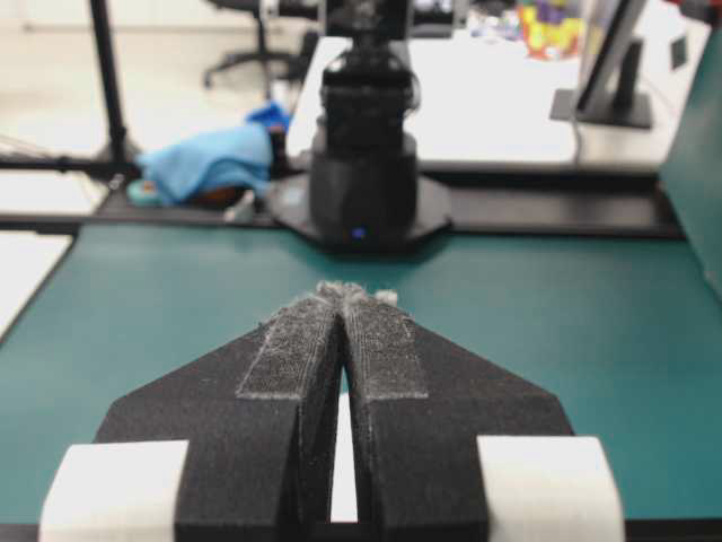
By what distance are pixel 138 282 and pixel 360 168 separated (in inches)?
10.08

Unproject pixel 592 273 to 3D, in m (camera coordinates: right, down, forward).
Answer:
(0.251, -0.008, 0.778)

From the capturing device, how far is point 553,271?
2.565 ft

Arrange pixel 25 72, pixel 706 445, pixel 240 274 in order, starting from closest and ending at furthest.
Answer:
pixel 706 445
pixel 240 274
pixel 25 72

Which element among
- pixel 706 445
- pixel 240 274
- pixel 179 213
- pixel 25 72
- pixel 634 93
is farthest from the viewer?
pixel 25 72

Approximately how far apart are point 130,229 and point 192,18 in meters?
3.892

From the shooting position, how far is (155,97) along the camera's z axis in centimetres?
347.7

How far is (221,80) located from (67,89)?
75.7 centimetres

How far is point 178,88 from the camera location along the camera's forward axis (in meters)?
3.613

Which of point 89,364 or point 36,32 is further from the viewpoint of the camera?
point 36,32

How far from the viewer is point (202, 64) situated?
13.154 feet

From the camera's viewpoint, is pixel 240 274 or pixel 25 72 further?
pixel 25 72

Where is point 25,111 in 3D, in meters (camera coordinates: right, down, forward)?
(-1.506, -0.774, 3.331)

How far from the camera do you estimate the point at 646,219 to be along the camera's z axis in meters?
0.898

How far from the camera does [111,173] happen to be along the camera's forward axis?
114.0 centimetres

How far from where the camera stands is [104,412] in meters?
0.573

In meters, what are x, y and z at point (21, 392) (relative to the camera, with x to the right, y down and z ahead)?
(-0.272, 0.090, 0.595)

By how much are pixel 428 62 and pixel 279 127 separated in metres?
0.632

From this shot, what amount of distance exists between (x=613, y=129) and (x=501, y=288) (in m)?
0.572

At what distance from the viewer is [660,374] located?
0.628 meters

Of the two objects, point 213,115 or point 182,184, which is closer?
point 182,184

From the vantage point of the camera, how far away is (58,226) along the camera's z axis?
862 mm

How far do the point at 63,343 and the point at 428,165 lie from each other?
56.0cm
